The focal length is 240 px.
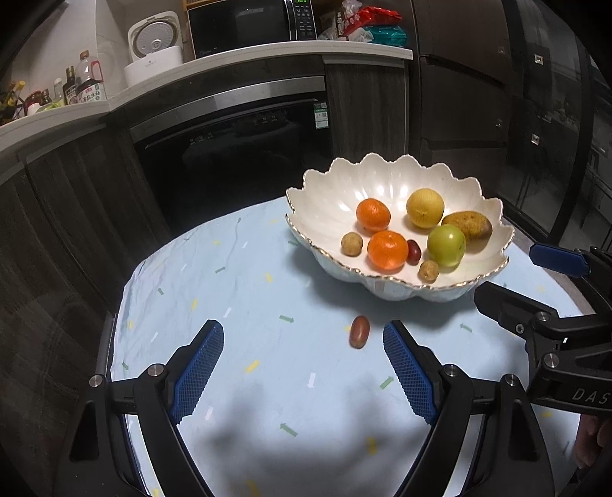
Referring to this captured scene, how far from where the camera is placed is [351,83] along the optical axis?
1.904ft

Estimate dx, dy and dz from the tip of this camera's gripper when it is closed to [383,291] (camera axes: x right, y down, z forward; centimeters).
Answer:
(6.7, -0.8, 5.4)

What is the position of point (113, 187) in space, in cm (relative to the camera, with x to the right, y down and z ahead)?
(-47.4, -17.9, 42.3)

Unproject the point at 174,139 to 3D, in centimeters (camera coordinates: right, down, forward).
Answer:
(-36.2, -33.9, 52.7)

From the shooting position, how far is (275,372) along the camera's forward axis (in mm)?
191

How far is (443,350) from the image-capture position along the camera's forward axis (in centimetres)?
18.1

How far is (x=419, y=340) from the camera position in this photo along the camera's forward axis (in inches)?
7.65

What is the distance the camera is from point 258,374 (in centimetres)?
19.1

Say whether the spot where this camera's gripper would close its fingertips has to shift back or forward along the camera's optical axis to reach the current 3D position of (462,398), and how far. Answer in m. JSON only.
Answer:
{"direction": "back", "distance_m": 0.077}

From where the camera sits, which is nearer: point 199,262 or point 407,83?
point 199,262

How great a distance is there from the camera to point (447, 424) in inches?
1.78

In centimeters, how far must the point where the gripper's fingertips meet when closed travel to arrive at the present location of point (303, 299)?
12.0

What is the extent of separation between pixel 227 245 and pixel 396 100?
77.7 centimetres

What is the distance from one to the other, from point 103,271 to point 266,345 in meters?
0.386

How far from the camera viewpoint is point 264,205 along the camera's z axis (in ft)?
1.333

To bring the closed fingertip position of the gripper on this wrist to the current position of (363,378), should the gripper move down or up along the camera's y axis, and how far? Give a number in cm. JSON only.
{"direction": "down", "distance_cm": 6.7}

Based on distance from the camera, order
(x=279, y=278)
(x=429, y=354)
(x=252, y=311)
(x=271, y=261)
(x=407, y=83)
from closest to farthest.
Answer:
(x=429, y=354)
(x=252, y=311)
(x=279, y=278)
(x=271, y=261)
(x=407, y=83)

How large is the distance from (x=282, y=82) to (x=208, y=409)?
0.730m

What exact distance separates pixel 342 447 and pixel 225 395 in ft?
0.361

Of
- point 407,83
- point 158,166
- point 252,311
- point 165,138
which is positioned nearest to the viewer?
point 252,311

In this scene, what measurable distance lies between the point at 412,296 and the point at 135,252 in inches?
24.20

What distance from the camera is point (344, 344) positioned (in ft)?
0.673

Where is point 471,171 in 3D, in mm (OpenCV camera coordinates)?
(773, -403, 821)

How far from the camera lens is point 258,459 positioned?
0.132 m

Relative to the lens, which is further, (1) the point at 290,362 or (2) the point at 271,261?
(2) the point at 271,261

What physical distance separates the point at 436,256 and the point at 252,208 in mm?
305

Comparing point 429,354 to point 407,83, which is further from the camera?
point 407,83
